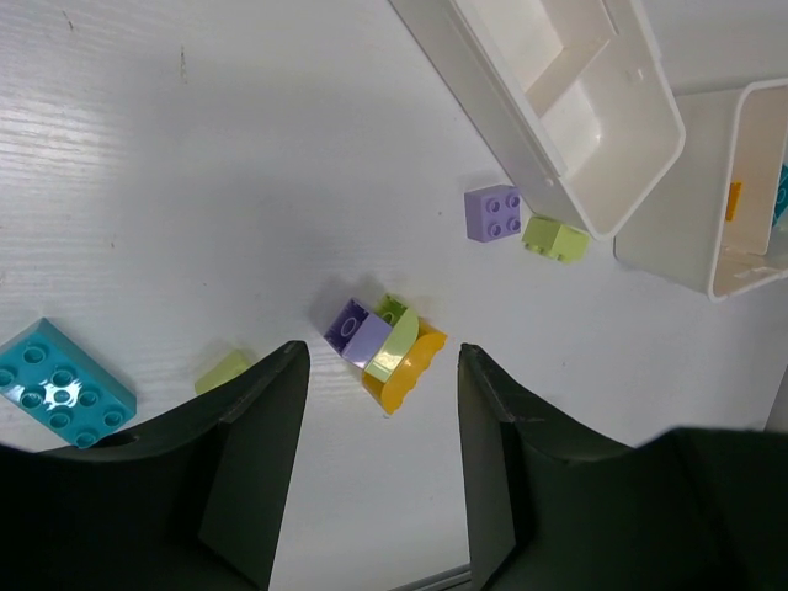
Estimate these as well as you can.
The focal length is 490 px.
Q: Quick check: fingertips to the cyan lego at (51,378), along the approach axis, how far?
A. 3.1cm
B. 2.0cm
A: A.
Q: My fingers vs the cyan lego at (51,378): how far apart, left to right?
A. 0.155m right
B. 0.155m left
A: B.
